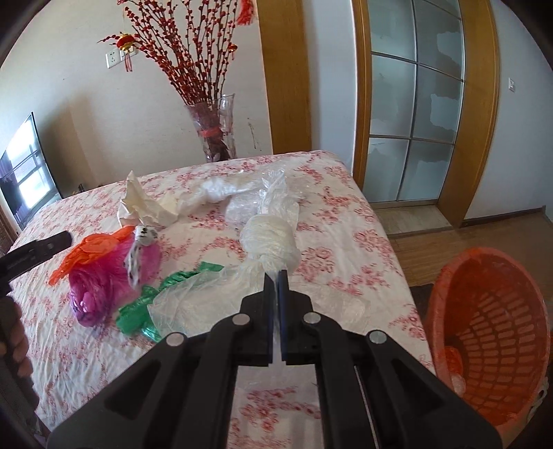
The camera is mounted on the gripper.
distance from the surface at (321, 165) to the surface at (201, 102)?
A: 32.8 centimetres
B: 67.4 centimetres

A

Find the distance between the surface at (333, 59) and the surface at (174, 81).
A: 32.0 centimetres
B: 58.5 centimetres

B

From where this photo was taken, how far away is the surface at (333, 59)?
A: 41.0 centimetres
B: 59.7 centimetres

B

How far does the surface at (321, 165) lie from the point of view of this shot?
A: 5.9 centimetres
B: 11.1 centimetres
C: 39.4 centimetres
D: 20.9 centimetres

C

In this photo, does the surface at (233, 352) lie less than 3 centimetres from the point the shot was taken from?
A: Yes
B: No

B

